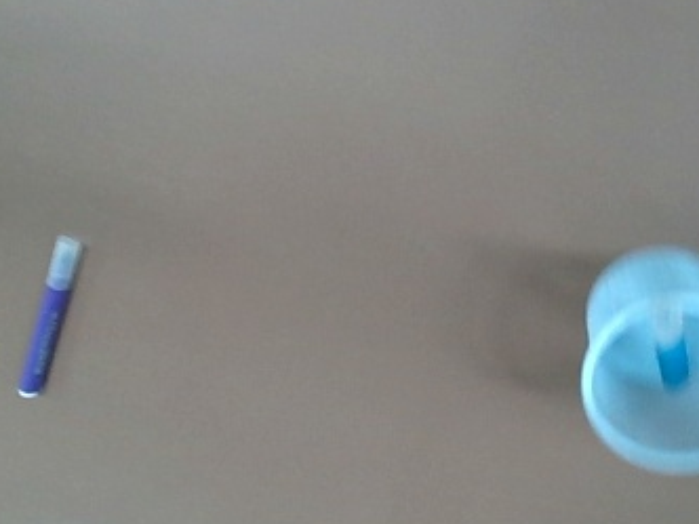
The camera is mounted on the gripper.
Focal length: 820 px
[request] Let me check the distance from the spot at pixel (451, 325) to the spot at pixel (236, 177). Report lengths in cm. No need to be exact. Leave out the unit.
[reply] 16
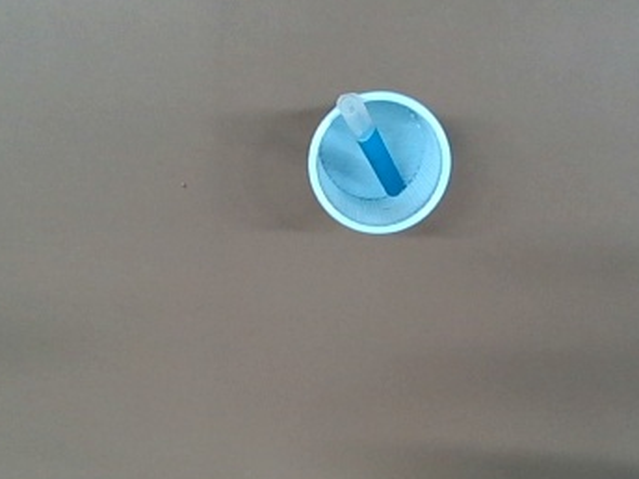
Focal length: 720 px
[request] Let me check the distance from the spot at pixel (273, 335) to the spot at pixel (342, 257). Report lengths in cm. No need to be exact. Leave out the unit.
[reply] 9
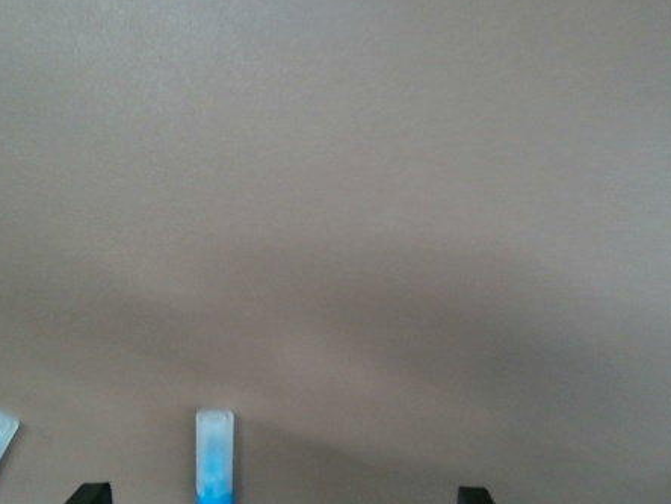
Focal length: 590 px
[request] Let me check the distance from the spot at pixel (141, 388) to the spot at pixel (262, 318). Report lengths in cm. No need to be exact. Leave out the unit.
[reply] 6
